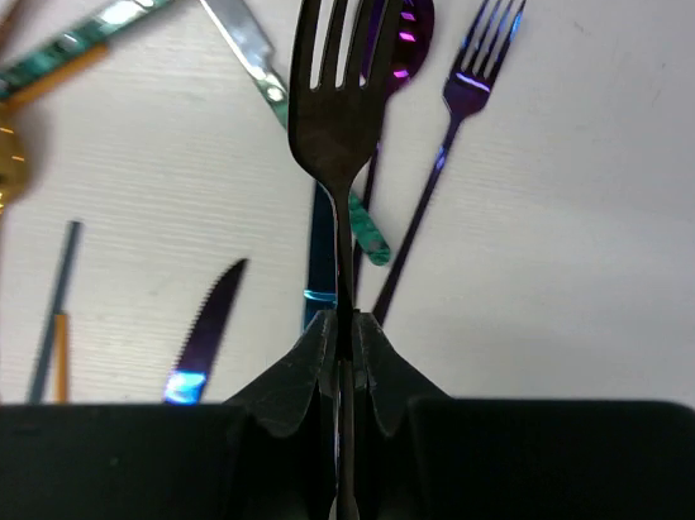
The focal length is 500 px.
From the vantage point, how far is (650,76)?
24.8cm

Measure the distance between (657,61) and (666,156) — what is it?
0.156 feet

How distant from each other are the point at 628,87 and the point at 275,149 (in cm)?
18.3

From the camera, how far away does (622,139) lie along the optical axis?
254 mm

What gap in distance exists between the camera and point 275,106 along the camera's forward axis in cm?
25.3

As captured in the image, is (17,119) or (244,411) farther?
(17,119)

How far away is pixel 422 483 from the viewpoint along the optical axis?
0.031 meters

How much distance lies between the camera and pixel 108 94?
0.261m

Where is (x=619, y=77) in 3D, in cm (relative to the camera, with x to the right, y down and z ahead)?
(13.7, -9.2, 24.8)

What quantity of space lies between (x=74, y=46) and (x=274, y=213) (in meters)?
0.132

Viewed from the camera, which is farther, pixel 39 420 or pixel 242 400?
pixel 242 400

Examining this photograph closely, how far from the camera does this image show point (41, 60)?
0.826ft

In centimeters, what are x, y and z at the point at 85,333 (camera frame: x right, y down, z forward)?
(-15.2, 4.3, 28.7)

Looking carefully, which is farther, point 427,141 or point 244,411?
point 427,141

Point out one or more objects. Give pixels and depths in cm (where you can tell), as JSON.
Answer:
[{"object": "purple fork", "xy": [441, 158], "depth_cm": 25.8}, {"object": "dark fork", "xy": [338, 141]}]

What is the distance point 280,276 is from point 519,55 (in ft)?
0.555

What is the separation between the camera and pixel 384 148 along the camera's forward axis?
0.260m

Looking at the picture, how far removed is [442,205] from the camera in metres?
0.264
